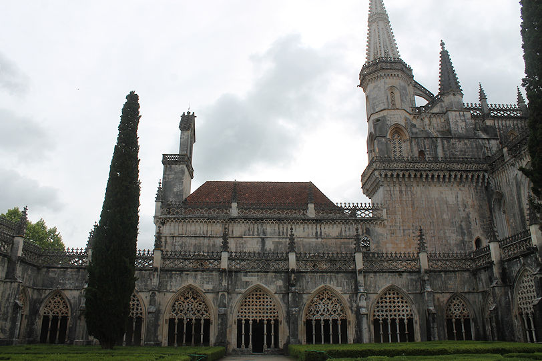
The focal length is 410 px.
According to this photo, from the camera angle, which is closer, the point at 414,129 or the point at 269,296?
the point at 269,296

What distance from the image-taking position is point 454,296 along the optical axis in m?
24.2

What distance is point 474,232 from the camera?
3456 cm

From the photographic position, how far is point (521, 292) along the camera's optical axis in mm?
20688

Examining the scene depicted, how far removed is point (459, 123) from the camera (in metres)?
38.2

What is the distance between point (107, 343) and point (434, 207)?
1079 inches

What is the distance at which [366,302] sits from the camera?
2355 cm

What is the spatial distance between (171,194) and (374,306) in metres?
20.4

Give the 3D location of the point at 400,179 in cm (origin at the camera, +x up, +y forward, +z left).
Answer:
(12, 3534, -1118)

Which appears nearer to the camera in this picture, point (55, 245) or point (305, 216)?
point (305, 216)

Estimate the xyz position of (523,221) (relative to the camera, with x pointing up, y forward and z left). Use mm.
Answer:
(-3062, 30219, -18695)

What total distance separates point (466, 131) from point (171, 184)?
2760 cm

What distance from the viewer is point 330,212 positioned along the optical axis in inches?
1356

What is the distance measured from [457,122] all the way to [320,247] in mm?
17953

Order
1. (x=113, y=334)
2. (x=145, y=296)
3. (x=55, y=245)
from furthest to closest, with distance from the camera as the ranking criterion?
(x=55, y=245)
(x=145, y=296)
(x=113, y=334)

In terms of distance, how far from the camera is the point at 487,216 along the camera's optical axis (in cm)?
3503

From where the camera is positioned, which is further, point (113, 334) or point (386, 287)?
point (386, 287)

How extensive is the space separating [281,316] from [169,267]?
7.05 metres

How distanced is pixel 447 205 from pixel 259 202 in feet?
53.2

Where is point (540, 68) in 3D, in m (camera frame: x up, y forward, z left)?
(4.69, 17.09, -11.27)

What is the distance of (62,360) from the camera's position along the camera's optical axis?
11523 mm

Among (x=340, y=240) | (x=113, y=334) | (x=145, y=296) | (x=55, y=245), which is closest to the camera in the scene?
(x=113, y=334)

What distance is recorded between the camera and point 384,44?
40.8 metres
